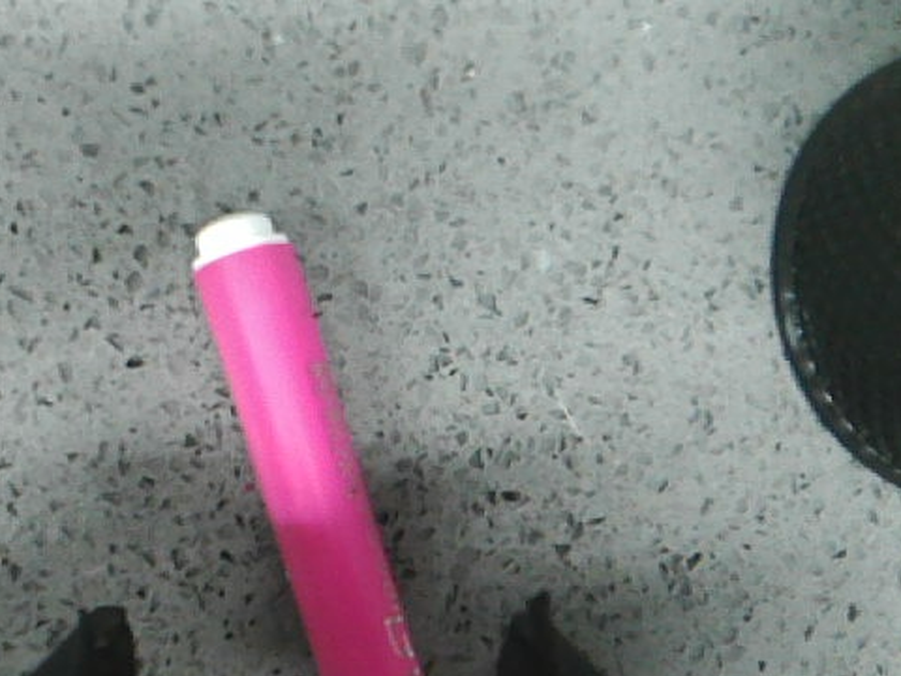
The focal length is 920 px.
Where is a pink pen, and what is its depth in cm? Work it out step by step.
Pixel: (335, 564)
Endpoints: (289, 579), (384, 549)
Span in pixels = sqrt((384 - 289)^2 + (579 - 549)^2) = 100 px
Actual span ≈ 1.5 cm
Depth = focal length * actual span / span in pixels = 920 * 1.5 / 100 = 13.8 cm
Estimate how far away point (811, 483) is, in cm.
16.0
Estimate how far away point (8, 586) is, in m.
0.142
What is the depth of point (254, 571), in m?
0.147
